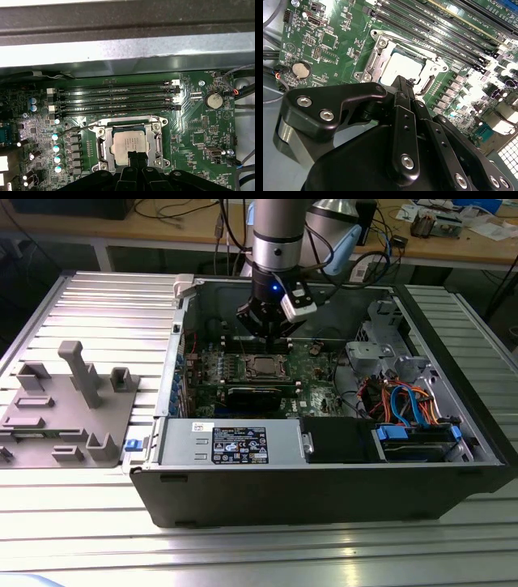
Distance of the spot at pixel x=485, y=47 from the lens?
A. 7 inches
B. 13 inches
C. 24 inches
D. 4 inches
A
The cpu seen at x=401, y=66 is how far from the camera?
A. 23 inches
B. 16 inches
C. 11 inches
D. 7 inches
D
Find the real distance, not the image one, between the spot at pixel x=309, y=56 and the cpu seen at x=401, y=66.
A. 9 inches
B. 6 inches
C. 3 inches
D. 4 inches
D
